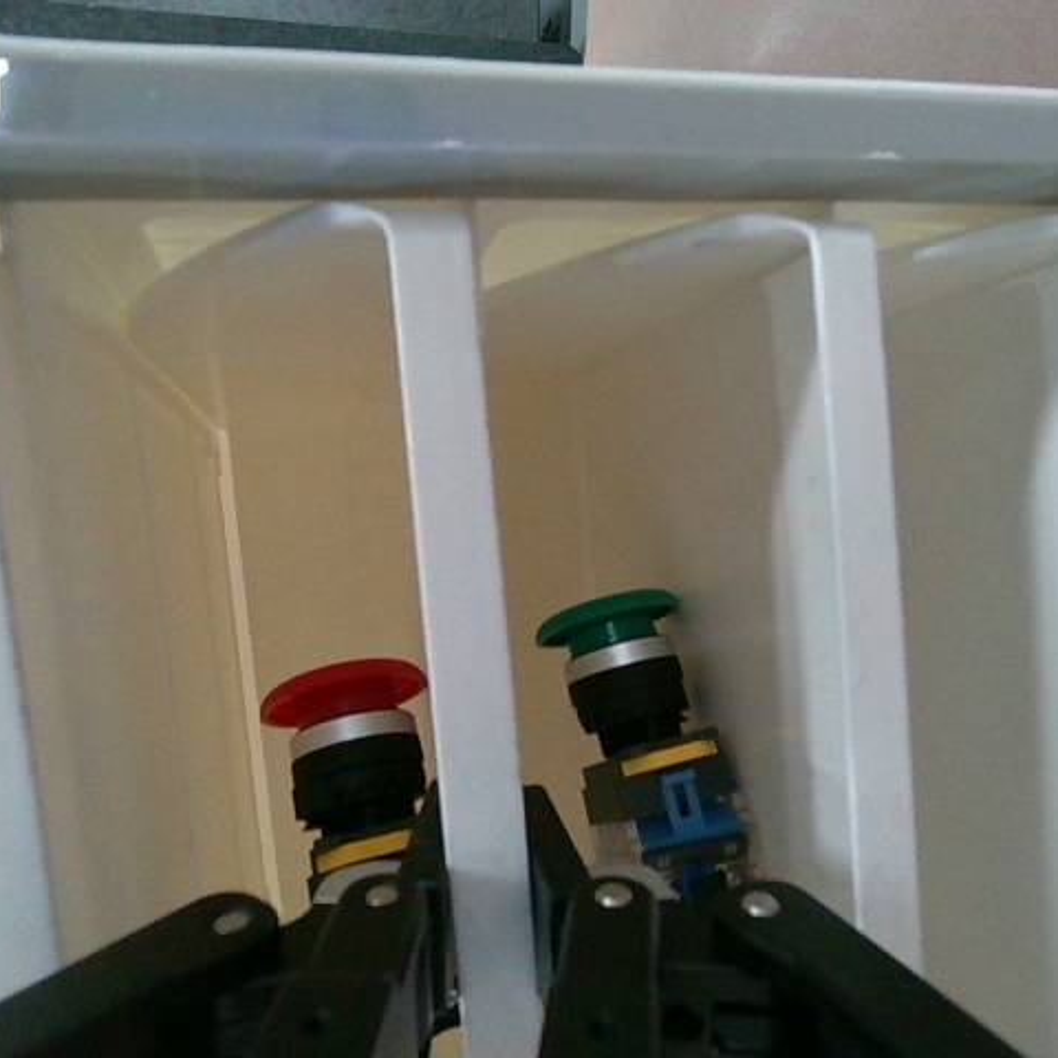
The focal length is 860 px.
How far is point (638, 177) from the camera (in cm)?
12.7
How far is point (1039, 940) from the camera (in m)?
0.203
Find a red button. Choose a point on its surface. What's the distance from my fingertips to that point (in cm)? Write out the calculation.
Where the fingertips would meet: at (495, 861), depth ≈ 16.4 cm
Red button: at (369, 684), depth ≈ 19.7 cm
Ahead = object depth − fingertip depth = 19.7 − 16.4 = 3.3 cm
Right of the fingertips ≈ -3.1 cm
Down from the fingertips ≈ -2.9 cm
Total distance = √(ahead² + right² + down²) = √(3.3² + (-3.1)² + (-2.9)²) = 5.4 cm
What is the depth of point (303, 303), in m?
0.162
